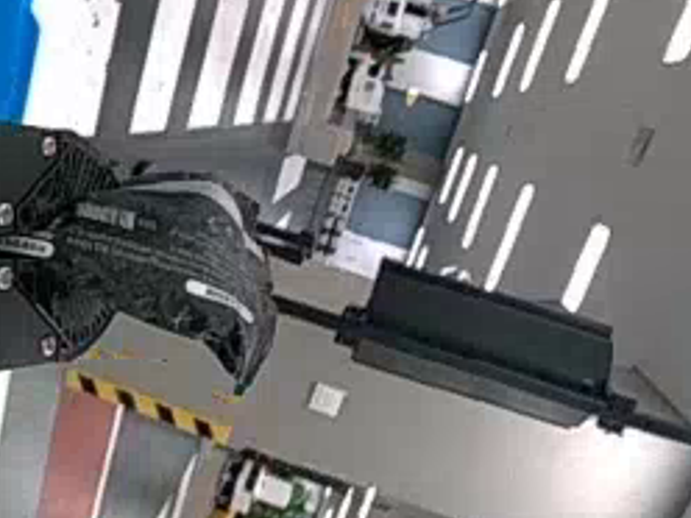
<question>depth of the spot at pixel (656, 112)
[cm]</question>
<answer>392.9 cm</answer>
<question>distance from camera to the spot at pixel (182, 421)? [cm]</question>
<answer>260.9 cm</answer>
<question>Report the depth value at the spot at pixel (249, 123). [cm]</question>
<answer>441.5 cm</answer>
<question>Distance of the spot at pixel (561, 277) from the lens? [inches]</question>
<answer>185.5 in</answer>
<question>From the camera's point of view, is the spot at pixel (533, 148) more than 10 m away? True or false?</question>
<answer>false</answer>
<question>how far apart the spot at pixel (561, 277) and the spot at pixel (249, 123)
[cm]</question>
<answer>263.8 cm</answer>
